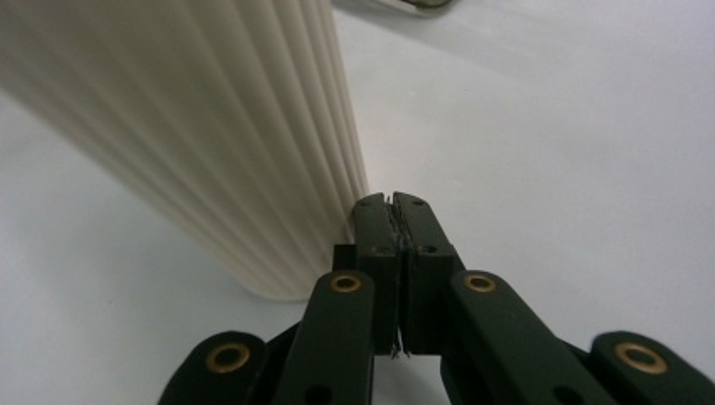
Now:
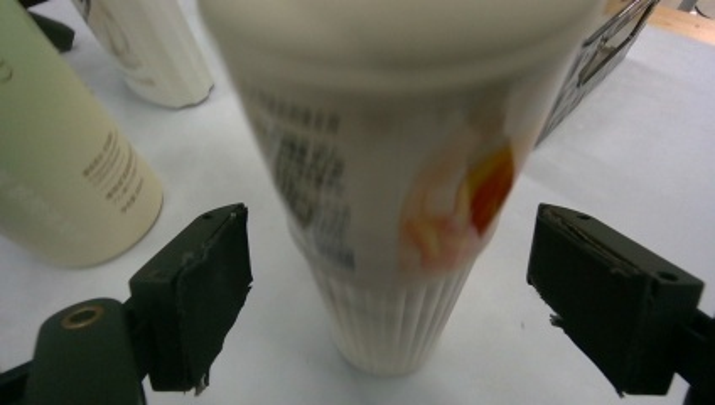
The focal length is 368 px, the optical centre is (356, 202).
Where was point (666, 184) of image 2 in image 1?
[620, 32]
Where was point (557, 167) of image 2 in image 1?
[473, 31]
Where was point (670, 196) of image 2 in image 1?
[624, 45]
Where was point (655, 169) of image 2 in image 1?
[606, 16]
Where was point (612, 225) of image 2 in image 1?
[542, 89]
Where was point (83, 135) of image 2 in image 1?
out of view
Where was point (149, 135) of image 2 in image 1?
out of view
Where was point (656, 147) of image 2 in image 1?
out of view
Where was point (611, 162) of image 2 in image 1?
[546, 16]
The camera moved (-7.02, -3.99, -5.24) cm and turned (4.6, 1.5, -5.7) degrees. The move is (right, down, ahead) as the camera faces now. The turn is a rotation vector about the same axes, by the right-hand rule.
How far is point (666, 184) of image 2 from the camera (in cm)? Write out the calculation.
Same point in image 1: (620, 32)
Lens distortion: small
Without the rotation = (620, 32) rotated by (-4.6, -1.5, 5.7) degrees = (611, 94)
Parallax in y = 94 − 184 = -90 px
Pixels from centre = 94 − 202 = -108 px
Depth = (focal length × move down − pixels from centre × move ahead) / parallax = (368 × (-3.99) − (-108) × (-5.24)) / (-90) = (-1468.32 − 565.92) / (-90) = -2034.24 / (-90) = 22.6 cm
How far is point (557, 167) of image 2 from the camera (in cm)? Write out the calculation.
Same point in image 1: (473, 31)
Lens distortion: small
Without the rotation = (473, 31) rotated by (-4.6, -1.5, 5.7) degrees = (473, 78)
Parallax in y = 78 − 167 = -89 px
Pixels from centre = 78 − 202 = -124 px
Depth = (focal length × move down − pixels from centre × move ahead) / parallax = (368 × (-3.99) − (-124) × (-5.24)) / (-89) = (-1468.32 − 649.76) / (-89) = -2118.08 / (-89) = 23.8 cm
